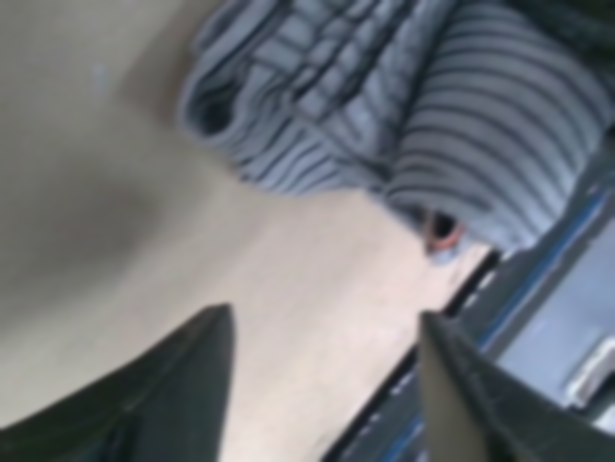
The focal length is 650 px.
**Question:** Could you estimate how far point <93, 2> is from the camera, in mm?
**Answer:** Approximately 115 millimeters

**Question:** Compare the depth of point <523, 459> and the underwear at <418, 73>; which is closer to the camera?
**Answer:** Point <523, 459>

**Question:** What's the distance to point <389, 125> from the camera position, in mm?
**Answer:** Approximately 155 millimeters

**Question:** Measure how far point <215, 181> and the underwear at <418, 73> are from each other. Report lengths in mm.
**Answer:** Approximately 56 millimeters

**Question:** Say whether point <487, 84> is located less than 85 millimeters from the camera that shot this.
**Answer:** No

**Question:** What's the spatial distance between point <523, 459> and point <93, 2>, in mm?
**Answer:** Approximately 100 millimeters

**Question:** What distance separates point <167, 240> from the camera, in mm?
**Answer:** Approximately 164 millimeters

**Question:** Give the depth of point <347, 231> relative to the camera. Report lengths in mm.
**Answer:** Approximately 219 millimeters

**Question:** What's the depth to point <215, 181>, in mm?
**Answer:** Approximately 163 millimeters

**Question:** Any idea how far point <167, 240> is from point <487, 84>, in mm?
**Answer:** Approximately 86 millimeters

